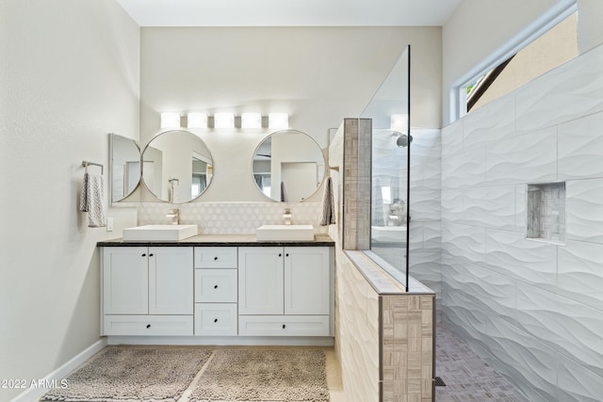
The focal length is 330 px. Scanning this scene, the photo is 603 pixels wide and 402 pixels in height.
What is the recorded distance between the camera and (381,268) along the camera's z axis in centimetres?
156

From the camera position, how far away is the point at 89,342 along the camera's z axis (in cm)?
257

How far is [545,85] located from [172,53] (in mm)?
3124

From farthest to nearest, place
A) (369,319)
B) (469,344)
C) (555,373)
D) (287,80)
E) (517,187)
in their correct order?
1. (287,80)
2. (469,344)
3. (517,187)
4. (555,373)
5. (369,319)

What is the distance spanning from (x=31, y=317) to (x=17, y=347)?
0.17 meters

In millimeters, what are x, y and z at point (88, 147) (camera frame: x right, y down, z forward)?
(-1647, -415, 2545)

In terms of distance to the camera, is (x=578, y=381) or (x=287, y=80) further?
(x=287, y=80)

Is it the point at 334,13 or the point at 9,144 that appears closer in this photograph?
the point at 9,144

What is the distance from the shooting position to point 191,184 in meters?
3.30

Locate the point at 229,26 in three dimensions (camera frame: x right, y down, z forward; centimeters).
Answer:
(-71, -172, 326)

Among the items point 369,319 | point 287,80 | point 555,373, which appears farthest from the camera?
point 287,80

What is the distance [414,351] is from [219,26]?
332cm

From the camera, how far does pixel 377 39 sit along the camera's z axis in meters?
3.27

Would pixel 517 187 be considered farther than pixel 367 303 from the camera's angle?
Yes

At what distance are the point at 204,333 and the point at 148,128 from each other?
2.06 metres

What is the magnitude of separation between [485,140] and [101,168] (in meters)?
3.05

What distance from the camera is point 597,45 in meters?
1.49

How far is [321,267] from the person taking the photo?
274cm

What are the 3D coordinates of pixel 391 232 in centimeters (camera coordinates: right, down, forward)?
(41, 14, 149)

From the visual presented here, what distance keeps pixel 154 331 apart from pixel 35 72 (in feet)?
6.72

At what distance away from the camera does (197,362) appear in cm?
248

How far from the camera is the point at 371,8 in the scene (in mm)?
2975

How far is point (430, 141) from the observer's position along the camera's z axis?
3.26 meters
